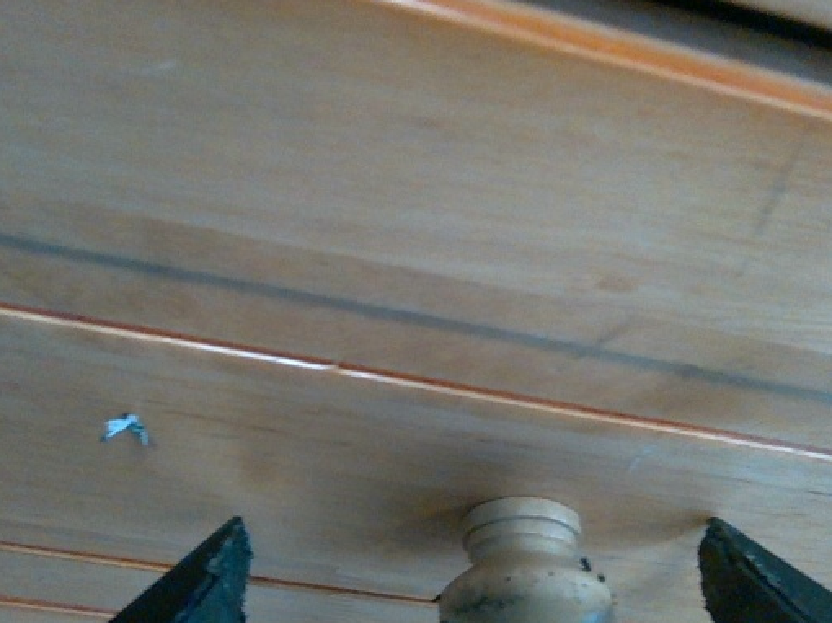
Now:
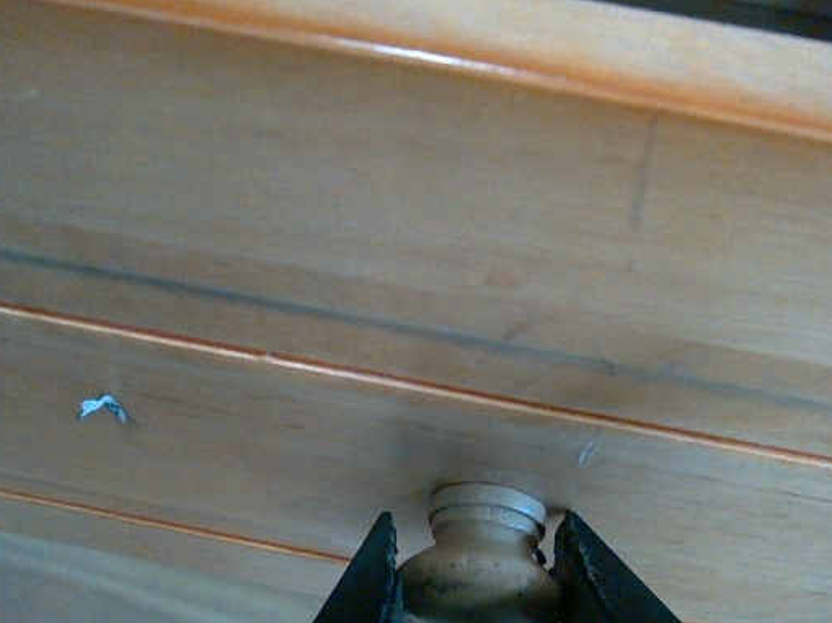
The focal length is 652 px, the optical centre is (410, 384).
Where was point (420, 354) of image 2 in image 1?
moved
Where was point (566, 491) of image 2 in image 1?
moved
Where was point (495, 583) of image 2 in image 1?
moved
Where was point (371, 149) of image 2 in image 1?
moved
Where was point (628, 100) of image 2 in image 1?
moved
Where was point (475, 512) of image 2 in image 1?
moved
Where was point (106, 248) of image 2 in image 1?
moved
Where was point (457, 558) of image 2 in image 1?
moved
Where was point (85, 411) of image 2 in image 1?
moved
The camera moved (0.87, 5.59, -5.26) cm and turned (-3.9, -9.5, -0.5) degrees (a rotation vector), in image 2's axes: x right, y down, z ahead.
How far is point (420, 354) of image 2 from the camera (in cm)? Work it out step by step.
Match in image 1: it moved, so can't triangulate
Depth ≈ 7.3 cm
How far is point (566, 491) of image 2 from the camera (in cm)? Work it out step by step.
Match in image 1: it moved, so can't triangulate
Depth ≈ 9.2 cm
